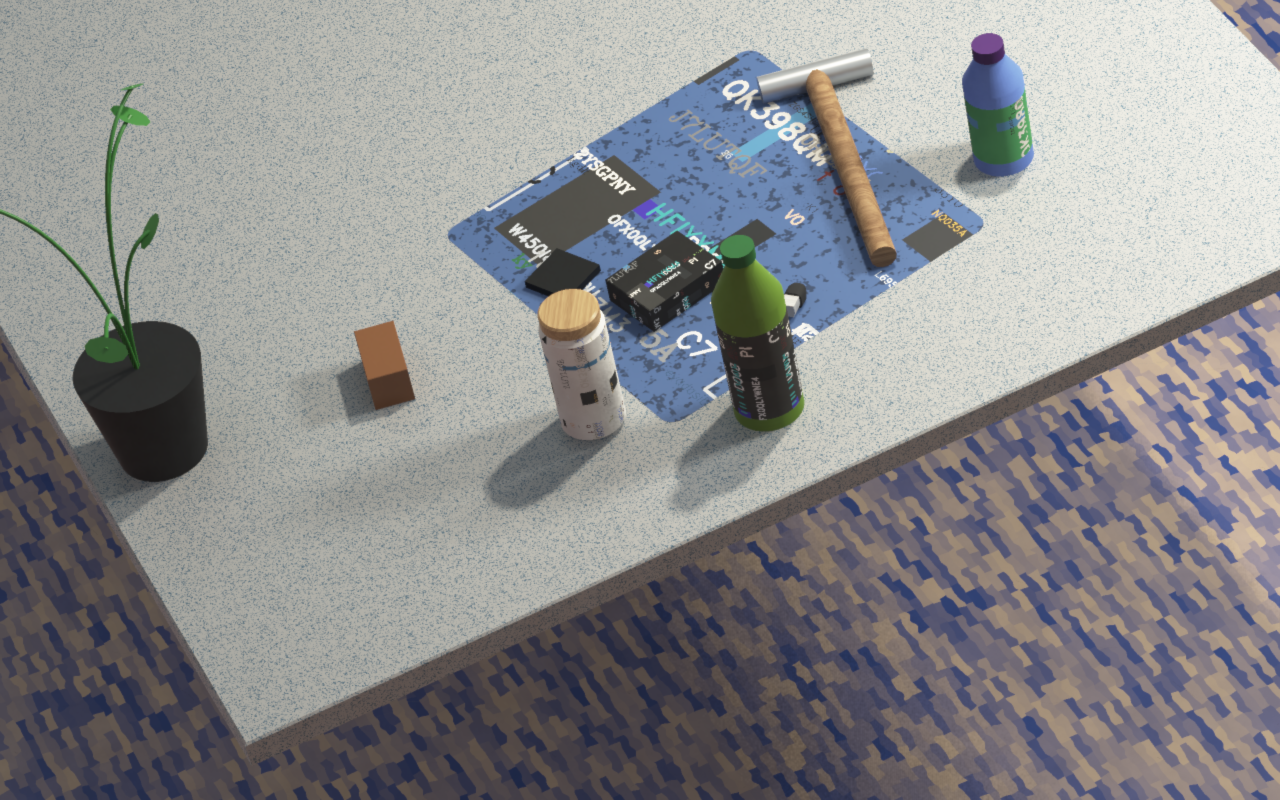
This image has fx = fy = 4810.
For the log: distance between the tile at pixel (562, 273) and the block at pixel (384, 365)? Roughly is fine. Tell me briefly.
roughly 21cm

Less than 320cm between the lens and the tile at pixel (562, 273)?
No.

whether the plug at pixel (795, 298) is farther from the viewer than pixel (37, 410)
No.

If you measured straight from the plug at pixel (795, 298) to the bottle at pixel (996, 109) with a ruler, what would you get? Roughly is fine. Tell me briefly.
~26cm

